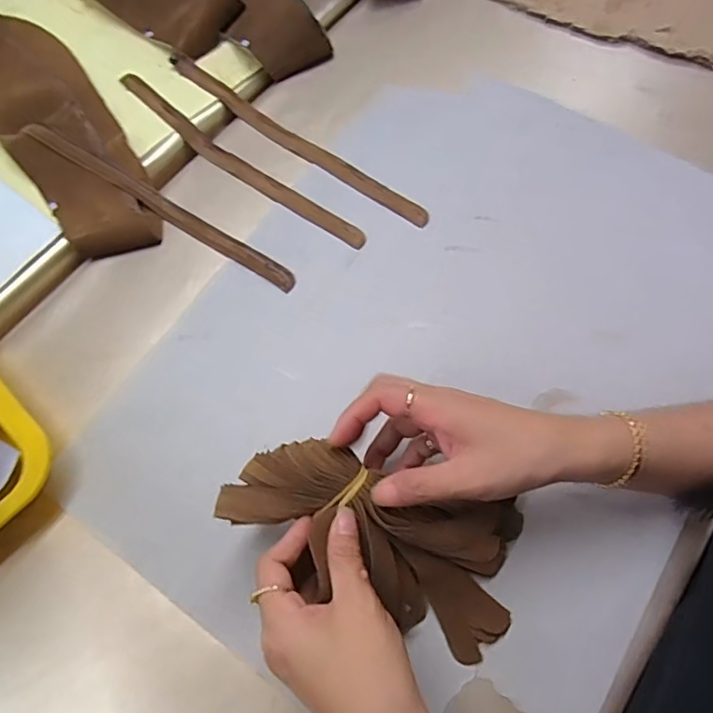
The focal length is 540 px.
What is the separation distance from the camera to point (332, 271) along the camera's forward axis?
46.5 cm

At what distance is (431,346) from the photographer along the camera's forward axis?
1.430 ft

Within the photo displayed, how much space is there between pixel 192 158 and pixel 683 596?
0.537 meters

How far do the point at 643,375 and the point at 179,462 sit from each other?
1.167 ft

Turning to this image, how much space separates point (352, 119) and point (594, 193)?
0.774 feet

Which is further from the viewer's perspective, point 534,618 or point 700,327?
point 700,327

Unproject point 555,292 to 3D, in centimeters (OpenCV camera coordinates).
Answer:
(16.7, -5.4, 45.7)

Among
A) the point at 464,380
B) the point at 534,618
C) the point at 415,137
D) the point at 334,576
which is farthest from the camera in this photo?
the point at 415,137

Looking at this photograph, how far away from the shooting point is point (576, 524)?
0.375 m

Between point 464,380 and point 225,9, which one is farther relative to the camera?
point 225,9

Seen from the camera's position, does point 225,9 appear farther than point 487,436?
Yes

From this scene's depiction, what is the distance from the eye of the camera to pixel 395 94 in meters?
0.534

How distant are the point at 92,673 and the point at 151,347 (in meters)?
0.232

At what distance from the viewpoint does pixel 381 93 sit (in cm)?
53.5

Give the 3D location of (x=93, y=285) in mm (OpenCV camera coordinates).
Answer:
(-225, -60, 465)

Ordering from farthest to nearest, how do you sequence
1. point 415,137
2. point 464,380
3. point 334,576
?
point 415,137, point 464,380, point 334,576

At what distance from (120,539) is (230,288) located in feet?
0.694

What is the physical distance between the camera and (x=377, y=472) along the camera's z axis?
0.346m

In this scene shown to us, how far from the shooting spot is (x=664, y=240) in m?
0.465

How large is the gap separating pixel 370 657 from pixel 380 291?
0.275m

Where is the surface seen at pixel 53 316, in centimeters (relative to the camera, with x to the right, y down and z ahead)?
(-25.2, -3.3, 45.3)

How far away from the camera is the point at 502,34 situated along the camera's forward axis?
560 mm

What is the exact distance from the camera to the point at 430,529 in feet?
1.105
